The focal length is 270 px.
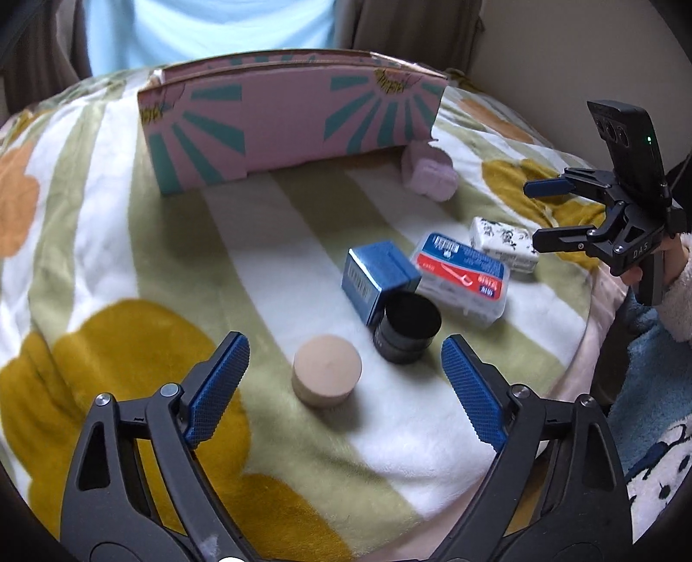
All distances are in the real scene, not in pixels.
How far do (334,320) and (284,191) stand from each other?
12.7 centimetres

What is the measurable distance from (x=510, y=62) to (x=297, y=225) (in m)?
1.348

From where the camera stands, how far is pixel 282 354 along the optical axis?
0.143 meters

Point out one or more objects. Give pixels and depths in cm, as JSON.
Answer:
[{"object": "blue box", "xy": [378, 279], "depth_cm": 15.3}, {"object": "beige round jar", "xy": [327, 370], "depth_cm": 11.6}, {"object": "floss-pick case", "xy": [465, 276], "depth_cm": 17.2}, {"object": "black jar", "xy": [409, 331], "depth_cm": 13.8}]

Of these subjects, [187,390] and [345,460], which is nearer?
[187,390]

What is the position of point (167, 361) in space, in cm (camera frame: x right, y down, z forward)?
(-10.1, 5.5, 11.7)

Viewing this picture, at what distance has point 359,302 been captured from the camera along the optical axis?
16.8 centimetres

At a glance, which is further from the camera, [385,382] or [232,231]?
[232,231]

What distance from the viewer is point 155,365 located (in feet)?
0.369

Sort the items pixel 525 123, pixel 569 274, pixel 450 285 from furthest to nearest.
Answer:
pixel 525 123 > pixel 569 274 > pixel 450 285

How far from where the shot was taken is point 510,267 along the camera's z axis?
0.205 metres

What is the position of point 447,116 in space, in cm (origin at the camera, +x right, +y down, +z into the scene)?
(20.3, -29.8, 45.1)

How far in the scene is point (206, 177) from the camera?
0.203 m

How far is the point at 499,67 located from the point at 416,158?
123.1 cm

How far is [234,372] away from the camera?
0.091 meters

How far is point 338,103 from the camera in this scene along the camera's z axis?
0.691ft

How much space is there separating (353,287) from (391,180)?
15.0 centimetres

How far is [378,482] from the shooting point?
9.9cm
